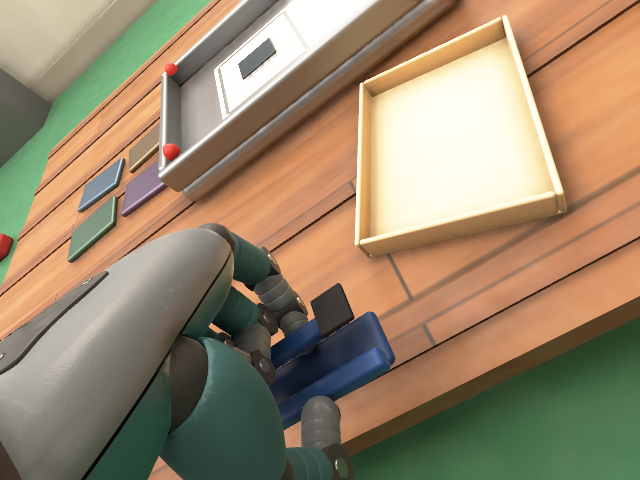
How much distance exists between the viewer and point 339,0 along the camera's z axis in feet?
1.521

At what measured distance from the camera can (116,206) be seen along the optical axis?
593 mm

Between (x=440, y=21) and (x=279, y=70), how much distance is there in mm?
181

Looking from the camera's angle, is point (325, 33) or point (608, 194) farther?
point (325, 33)

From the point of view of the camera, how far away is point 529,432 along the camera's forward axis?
0.322m

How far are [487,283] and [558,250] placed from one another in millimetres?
42

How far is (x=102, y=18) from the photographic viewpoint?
2.079 m

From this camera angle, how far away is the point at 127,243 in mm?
516

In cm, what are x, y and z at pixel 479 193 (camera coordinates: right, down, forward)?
(10.7, -3.1, 26.5)

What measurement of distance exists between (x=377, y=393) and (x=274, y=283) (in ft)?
0.357

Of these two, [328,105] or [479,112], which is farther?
[328,105]

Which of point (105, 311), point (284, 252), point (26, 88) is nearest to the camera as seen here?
point (105, 311)

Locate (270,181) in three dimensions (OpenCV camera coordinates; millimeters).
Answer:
(-52, -61, 413)

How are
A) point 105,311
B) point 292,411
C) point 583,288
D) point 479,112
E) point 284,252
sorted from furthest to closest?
point 284,252
point 479,112
point 583,288
point 292,411
point 105,311

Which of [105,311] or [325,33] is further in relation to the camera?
[325,33]

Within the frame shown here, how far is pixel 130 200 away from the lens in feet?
1.842

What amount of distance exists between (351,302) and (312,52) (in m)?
0.247

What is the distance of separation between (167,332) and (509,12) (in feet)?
1.268

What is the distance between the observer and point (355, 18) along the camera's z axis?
368 mm

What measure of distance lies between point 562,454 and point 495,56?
1.041 ft

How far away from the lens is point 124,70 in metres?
1.715

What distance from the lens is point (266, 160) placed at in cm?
43.7

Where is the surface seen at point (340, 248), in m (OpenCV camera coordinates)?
(0.016, 0.007, 0.314)
